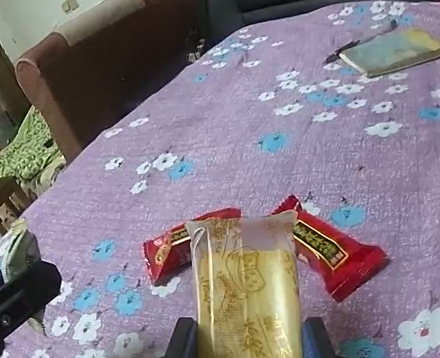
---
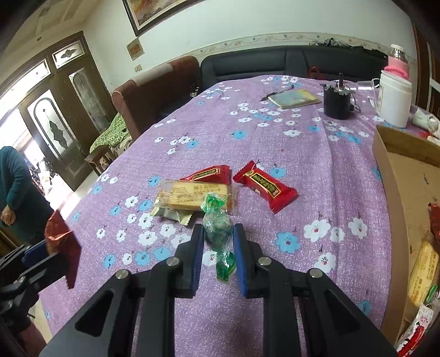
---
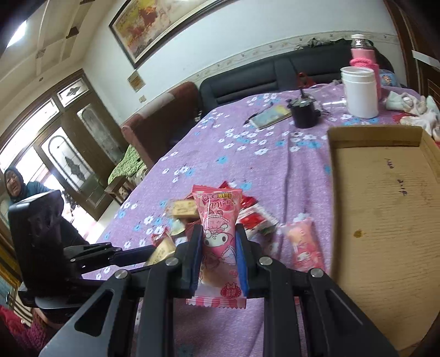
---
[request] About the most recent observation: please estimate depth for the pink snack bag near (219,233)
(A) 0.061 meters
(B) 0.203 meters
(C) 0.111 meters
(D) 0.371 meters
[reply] (C)
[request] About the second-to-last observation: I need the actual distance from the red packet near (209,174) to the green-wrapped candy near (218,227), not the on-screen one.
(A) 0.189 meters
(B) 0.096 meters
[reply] (B)
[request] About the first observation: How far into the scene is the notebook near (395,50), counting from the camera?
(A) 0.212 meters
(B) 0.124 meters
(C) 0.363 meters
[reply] (C)
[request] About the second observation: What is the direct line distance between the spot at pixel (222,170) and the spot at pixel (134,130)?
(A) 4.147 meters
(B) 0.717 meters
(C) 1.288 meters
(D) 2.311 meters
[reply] (C)
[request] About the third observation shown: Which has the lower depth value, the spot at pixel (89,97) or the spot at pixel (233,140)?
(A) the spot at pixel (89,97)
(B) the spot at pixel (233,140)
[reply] (B)
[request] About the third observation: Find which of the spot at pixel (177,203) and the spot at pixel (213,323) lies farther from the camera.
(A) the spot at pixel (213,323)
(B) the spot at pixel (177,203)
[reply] (B)
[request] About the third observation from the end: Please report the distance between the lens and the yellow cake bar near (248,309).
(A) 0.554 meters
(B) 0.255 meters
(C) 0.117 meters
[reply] (C)
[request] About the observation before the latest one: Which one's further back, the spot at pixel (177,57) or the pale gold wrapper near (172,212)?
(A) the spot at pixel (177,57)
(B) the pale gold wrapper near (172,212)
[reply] (A)
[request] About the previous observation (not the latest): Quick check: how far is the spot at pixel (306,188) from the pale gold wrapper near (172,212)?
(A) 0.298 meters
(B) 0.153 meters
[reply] (B)
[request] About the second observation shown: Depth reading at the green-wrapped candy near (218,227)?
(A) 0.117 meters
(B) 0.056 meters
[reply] (A)
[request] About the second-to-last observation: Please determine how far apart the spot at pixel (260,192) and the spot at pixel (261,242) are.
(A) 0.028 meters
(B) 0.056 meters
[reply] (B)
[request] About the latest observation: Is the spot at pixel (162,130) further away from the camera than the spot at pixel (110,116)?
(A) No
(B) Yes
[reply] (A)
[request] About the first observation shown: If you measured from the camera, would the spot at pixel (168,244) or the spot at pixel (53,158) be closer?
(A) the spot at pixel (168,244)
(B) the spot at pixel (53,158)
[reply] (A)
